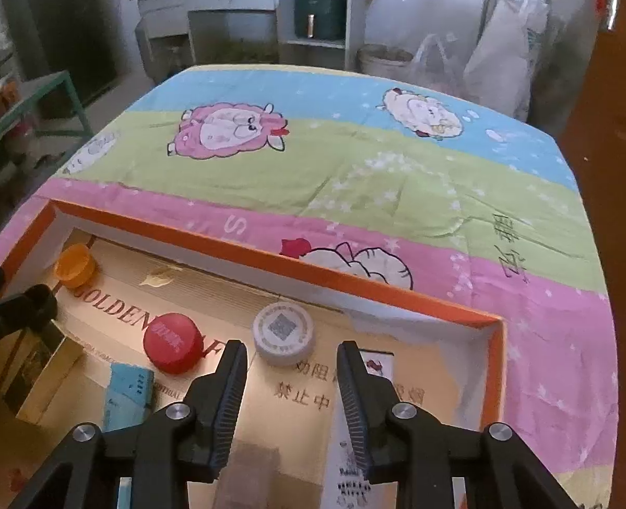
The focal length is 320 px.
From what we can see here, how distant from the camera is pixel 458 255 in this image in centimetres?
19.5

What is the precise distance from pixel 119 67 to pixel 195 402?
303.0 cm

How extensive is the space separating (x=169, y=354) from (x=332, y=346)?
0.079m

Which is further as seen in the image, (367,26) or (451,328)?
(367,26)

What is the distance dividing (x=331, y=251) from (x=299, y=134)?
0.133 metres

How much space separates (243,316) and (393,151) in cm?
18.6

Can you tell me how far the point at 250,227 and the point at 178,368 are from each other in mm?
101

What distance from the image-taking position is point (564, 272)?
0.190 m

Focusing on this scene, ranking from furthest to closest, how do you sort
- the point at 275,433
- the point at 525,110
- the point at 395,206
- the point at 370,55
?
the point at 370,55, the point at 525,110, the point at 395,206, the point at 275,433

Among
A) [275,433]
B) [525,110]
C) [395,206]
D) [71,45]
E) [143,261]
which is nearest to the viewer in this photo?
[275,433]

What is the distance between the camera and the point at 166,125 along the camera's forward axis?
0.970 ft

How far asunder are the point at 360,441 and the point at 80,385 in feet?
0.493

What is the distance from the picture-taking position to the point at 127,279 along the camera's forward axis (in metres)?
0.175

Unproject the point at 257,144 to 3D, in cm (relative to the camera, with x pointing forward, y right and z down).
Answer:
(26.4, -4.7, -9.5)

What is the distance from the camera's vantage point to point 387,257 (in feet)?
0.632

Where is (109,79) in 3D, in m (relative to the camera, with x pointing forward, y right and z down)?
(1.991, -1.655, -1.477)

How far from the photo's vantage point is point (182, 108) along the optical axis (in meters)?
0.319

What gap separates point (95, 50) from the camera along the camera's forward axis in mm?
1729

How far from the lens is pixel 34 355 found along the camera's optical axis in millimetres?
134

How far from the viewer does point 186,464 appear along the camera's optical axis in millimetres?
61

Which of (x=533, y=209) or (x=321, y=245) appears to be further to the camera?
(x=533, y=209)

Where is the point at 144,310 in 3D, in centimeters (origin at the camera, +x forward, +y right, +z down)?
(16.3, -9.5, 3.1)

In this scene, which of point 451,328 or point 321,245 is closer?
point 451,328
